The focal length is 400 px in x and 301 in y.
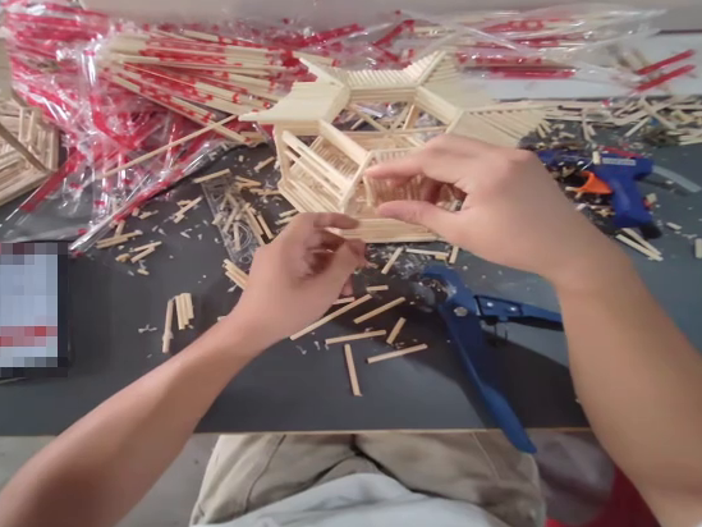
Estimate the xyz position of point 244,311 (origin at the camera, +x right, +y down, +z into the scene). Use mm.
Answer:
(-76, 46, 278)

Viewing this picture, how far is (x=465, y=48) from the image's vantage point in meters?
0.508

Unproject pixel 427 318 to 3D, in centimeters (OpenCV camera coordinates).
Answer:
(6.5, 6.4, 36.4)

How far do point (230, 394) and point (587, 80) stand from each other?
0.614 meters

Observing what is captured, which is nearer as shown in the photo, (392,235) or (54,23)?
(392,235)

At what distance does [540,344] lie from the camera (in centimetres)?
36.0

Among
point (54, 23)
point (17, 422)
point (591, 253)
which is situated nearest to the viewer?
point (591, 253)

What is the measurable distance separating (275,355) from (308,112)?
26.7 centimetres

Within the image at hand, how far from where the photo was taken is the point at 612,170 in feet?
1.433

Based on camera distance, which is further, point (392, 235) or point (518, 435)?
point (392, 235)

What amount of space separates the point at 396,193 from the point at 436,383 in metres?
0.207

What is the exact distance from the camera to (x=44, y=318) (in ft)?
1.028

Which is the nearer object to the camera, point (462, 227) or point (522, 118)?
point (462, 227)

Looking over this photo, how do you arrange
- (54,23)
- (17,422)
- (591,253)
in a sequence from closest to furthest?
(591,253), (17,422), (54,23)

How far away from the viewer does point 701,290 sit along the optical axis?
41.8 cm

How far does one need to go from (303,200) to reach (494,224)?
20.9 centimetres

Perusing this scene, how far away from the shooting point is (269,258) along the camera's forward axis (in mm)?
278

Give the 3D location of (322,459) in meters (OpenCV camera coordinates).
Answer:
(-0.029, 0.262, 0.405)

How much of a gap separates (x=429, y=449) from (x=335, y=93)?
0.431 meters

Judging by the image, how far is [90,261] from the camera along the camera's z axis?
1.184ft

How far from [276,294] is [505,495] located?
328mm

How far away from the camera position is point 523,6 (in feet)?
1.594

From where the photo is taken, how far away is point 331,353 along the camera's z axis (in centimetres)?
34.3
